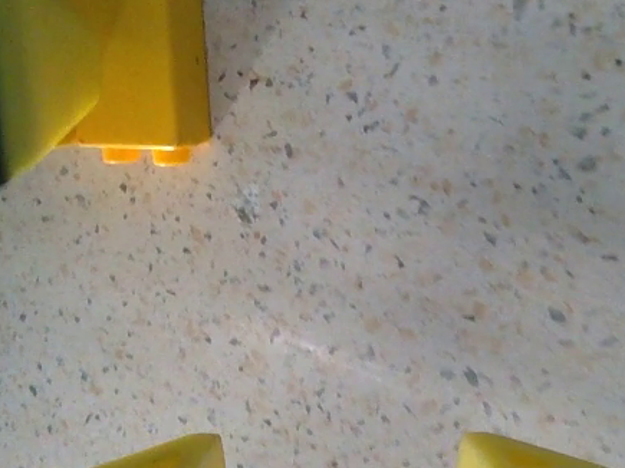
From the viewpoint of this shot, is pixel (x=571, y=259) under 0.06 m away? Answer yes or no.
no
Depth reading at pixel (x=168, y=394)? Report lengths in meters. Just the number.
0.179
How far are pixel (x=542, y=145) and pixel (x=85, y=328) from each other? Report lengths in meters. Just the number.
0.149
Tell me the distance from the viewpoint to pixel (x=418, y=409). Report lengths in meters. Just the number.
0.148
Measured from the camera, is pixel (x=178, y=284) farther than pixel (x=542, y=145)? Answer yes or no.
yes
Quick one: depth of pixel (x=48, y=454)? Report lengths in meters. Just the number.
0.210
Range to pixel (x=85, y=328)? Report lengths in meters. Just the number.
0.185
